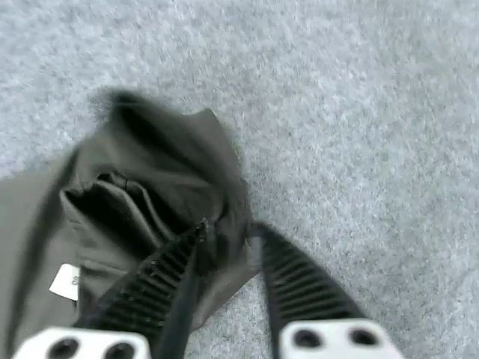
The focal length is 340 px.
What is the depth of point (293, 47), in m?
0.282
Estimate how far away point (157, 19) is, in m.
0.259
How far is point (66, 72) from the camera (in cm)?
23.5
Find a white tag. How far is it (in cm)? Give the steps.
Location: (63, 286)
Endpoints: (62, 296), (72, 266)
Span in pixels = √((72 − 62)² + (296 − 266)²) = 32 px
True span ≈ 1.8 cm
Depth = focal length × true span ÷ span in pixels = 340 × 1.8 ÷ 32 = 19.1 cm
